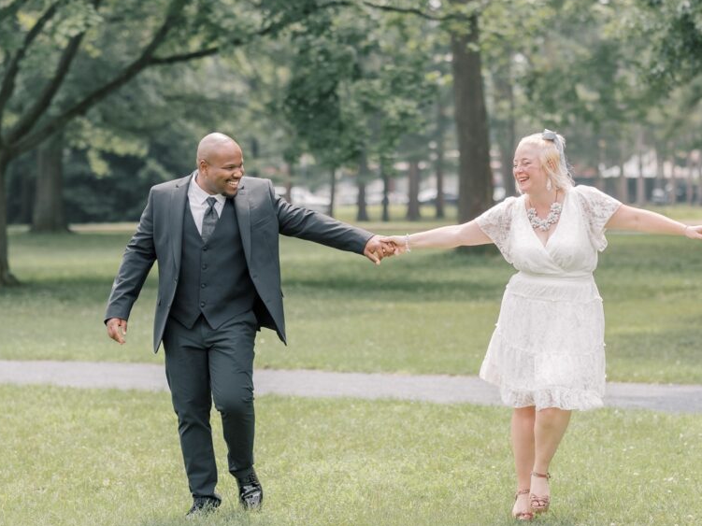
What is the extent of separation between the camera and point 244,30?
21467mm

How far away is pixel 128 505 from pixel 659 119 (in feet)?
150

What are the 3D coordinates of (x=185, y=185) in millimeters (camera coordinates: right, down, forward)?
(-807, -379, 7057)

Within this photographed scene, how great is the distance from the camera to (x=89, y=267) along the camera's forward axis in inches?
1237

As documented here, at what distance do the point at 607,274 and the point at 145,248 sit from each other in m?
20.8

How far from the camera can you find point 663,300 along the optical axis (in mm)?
21355

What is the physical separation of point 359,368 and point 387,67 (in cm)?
1002

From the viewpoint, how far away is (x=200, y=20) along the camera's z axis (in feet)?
72.8

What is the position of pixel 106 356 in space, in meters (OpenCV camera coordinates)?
(-2.45, 0.94, 14.52)

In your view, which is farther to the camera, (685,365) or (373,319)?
(373,319)

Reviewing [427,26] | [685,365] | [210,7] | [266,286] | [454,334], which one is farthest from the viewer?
[427,26]

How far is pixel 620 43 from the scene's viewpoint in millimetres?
32918

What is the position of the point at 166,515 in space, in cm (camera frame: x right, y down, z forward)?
(-92, 126, 727)

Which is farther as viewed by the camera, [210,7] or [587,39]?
[587,39]

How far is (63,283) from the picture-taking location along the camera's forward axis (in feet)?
84.3

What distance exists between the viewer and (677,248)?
35000 mm

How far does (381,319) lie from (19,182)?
1738 inches

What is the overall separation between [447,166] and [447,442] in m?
59.9

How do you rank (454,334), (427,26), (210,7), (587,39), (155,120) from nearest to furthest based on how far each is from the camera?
(454,334), (210,7), (427,26), (155,120), (587,39)

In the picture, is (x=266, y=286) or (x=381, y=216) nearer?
(x=266, y=286)

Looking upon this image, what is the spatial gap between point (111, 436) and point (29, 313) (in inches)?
414

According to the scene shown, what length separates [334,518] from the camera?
7.10m

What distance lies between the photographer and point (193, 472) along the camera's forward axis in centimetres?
714
